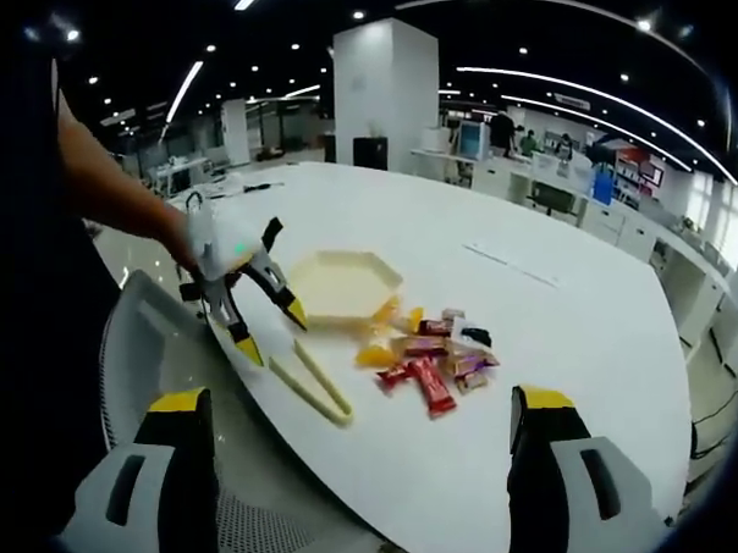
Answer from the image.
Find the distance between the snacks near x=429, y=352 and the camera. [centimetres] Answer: 33.6 centimetres
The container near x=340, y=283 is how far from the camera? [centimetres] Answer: 48.8 centimetres
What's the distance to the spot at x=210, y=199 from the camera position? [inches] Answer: 42.9 inches
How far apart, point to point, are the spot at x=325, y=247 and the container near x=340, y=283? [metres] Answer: 0.168 metres
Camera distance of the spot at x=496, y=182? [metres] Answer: 2.152 metres
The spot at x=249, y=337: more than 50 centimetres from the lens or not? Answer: no
